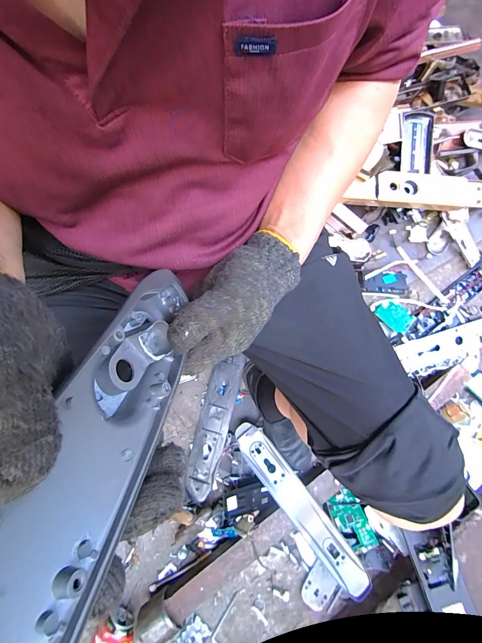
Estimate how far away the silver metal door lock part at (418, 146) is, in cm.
78.2
